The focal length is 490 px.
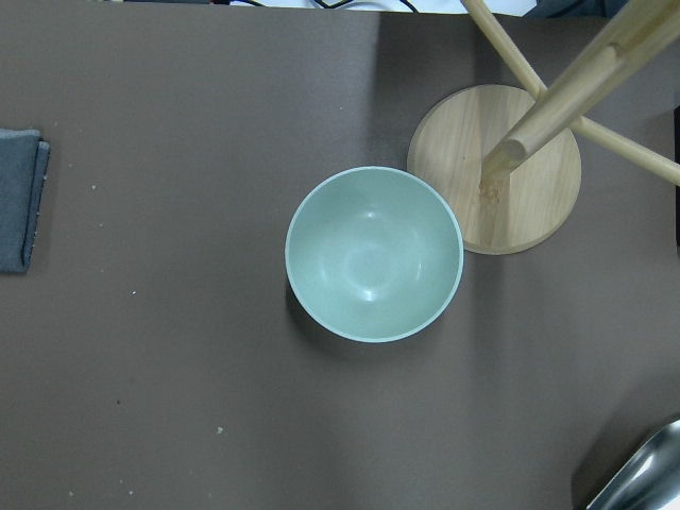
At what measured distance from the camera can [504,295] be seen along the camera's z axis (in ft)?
1.383

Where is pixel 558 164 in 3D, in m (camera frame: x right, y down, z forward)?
(0.187, -0.077, 0.424)

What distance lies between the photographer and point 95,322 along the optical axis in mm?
421

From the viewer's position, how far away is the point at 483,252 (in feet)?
1.386

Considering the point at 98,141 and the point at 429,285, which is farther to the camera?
the point at 98,141

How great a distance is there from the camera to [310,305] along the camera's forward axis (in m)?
0.370

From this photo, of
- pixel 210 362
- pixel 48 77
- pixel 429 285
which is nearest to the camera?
pixel 429 285

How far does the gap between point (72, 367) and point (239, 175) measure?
0.709 ft

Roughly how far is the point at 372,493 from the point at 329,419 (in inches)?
2.70

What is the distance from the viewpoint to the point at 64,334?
1.379 feet

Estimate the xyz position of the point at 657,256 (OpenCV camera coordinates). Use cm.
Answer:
(27.3, 0.3, 42.4)

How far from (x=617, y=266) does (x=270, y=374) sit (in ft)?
1.025

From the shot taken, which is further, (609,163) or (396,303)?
(609,163)

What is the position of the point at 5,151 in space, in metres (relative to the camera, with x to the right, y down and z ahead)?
(-0.294, -0.089, 0.429)

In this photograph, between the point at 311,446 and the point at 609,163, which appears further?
the point at 609,163

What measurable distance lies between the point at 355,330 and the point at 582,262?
0.691 ft

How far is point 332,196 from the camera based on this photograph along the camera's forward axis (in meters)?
0.388

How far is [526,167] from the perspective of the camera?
0.424 m

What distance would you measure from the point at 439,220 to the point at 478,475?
0.212m

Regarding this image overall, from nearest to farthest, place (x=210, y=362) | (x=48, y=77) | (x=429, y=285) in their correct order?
1. (x=429, y=285)
2. (x=210, y=362)
3. (x=48, y=77)

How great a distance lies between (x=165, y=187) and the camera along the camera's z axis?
435 mm

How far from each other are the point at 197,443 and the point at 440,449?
20.2cm

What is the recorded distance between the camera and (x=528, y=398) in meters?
0.411
